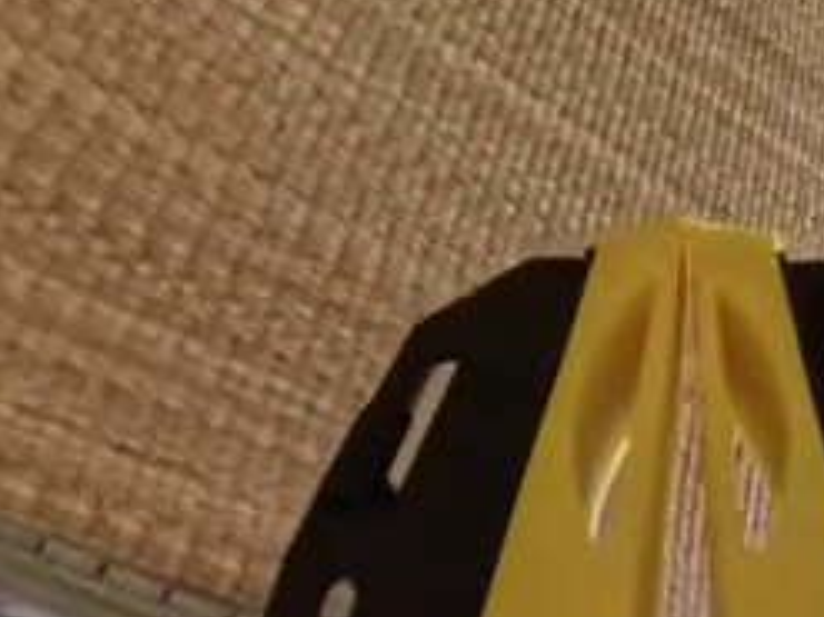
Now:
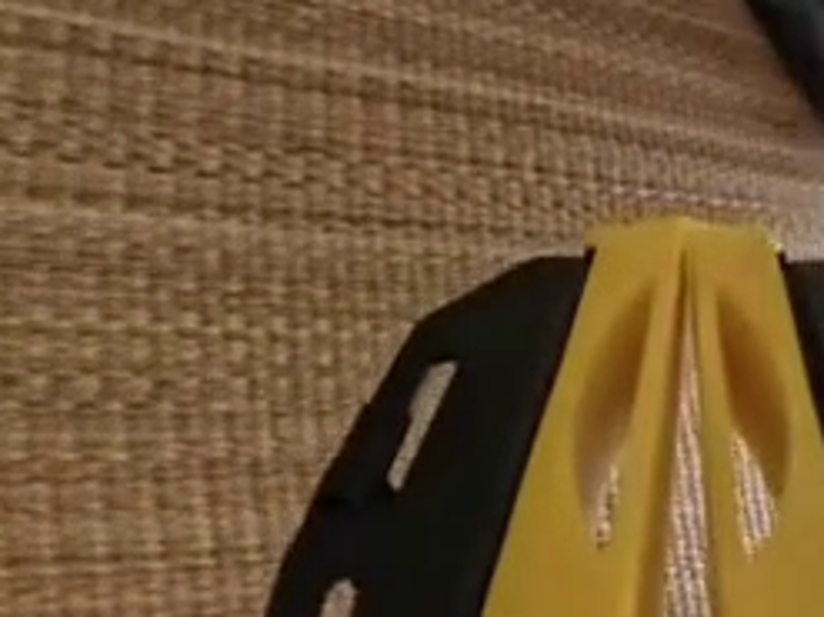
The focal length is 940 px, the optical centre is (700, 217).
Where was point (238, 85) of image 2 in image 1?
[643, 74]
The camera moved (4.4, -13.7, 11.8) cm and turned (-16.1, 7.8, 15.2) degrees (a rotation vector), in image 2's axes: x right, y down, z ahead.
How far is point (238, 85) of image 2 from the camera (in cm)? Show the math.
Match in image 1: (643, 74)
Lens distortion: too large to triangulate
Estimated depth ≈ 32.7 cm
